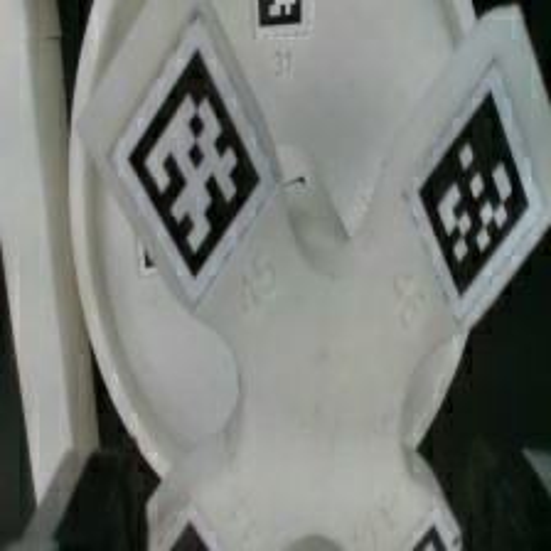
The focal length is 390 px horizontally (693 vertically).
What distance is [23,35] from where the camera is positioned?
0.557 ft

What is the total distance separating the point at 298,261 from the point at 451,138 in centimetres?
3.7

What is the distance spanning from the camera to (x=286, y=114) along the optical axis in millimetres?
193

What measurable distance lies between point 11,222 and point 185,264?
135 millimetres

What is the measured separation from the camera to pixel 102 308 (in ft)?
0.659

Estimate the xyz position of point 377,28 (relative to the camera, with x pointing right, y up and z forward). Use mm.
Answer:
(48, 66, 189)

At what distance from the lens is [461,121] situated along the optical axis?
8.7cm

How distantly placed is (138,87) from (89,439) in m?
0.161

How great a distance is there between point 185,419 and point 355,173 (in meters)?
0.122

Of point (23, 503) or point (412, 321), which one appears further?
point (23, 503)

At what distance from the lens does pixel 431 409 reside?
21.7 cm

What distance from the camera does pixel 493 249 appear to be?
0.305 ft

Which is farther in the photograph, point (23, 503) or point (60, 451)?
point (23, 503)

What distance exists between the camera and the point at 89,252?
193 mm

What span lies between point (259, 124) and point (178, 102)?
0.018m

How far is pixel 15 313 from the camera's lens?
181 millimetres

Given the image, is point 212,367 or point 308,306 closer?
point 308,306

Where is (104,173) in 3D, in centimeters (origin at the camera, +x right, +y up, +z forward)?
(-3.9, 1.2, 8.6)

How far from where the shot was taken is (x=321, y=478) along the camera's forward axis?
0.334 ft

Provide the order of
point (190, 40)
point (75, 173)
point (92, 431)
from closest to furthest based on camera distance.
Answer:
point (190, 40)
point (75, 173)
point (92, 431)

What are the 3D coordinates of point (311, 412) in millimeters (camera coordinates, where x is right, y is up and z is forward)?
(8, -20, 98)

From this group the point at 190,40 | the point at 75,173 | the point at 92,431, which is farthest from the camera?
the point at 92,431

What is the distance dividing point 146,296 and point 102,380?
0.126 feet
